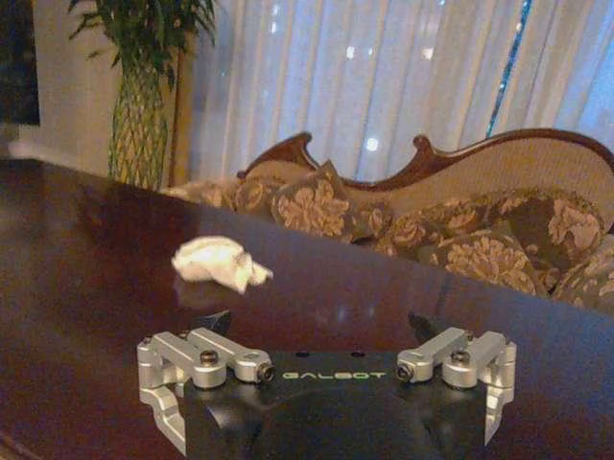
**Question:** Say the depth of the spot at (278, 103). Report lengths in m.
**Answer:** 2.58 m

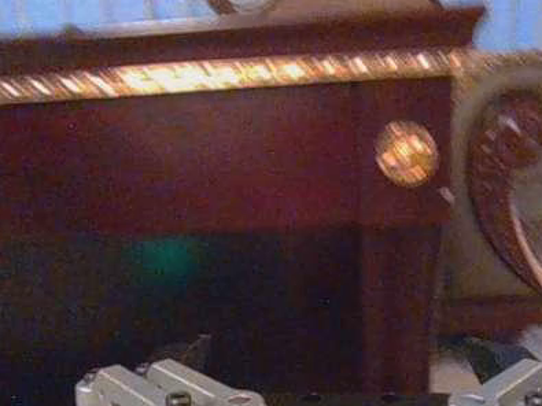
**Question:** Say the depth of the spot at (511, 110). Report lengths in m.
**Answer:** 1.13 m

